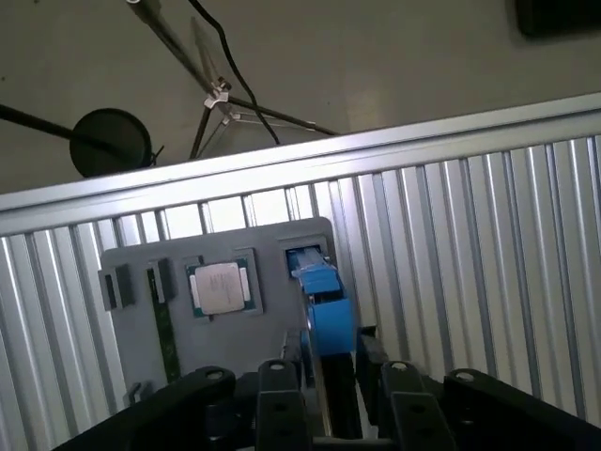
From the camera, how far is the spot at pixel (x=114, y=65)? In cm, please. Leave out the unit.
117.0
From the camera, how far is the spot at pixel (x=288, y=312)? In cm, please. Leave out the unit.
33.4
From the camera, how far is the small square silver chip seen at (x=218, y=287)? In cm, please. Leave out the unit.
32.4
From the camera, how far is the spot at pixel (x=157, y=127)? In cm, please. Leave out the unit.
117.4
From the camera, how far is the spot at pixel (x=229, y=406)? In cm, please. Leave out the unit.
10.4
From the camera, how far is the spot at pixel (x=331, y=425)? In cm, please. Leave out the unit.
16.6
